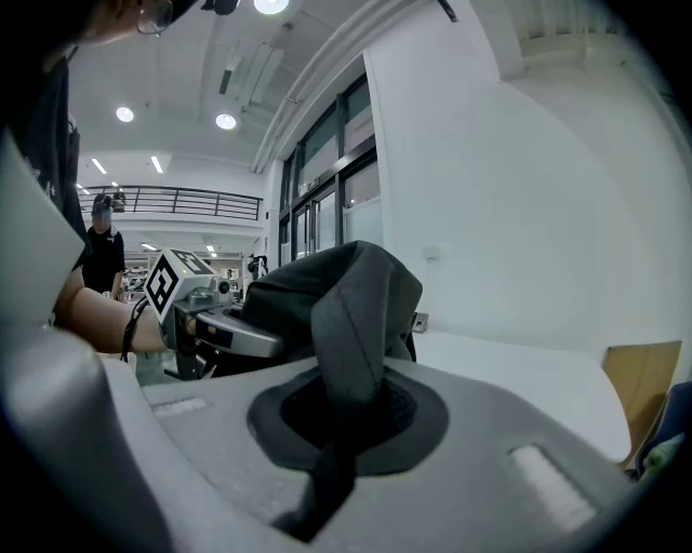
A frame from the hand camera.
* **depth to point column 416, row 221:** 1.054 m.
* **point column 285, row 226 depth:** 3.909 m.
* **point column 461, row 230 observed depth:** 0.840 m.
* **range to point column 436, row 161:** 0.905 m.
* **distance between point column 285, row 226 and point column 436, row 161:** 3.729 m.
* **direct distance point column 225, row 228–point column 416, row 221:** 5.170 m.
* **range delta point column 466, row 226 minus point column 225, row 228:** -3.260 m.
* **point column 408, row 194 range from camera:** 1.089 m.
